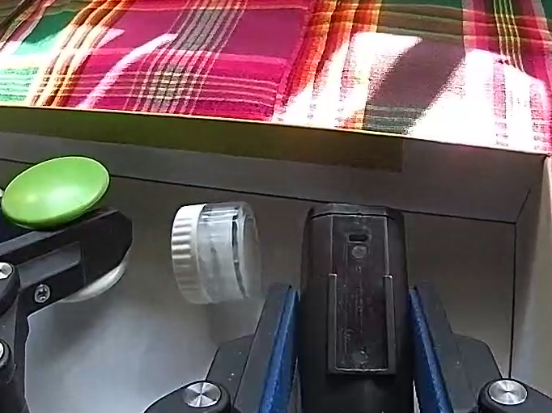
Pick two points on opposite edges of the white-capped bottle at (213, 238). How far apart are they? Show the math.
Actual size: about 2.6 cm
Edge pixels: (210, 203), (220, 302)
Apparent size = sqrt((220 - 210)^2 + (302 - 203)^2) = 100 px
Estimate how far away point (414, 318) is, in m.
0.105
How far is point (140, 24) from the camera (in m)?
0.218
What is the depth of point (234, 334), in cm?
13.1
